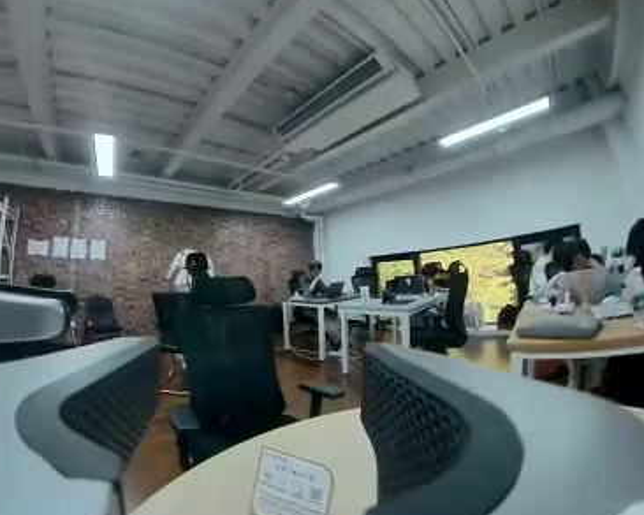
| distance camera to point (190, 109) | 2.34 metres |
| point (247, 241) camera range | 4.84 metres |
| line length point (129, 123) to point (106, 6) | 1.68 metres |
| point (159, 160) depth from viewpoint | 3.24 metres |
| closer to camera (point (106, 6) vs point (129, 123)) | point (106, 6) |
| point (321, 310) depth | 3.25 metres |
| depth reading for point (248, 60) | 1.54 metres |
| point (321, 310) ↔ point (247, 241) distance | 2.30 metres |
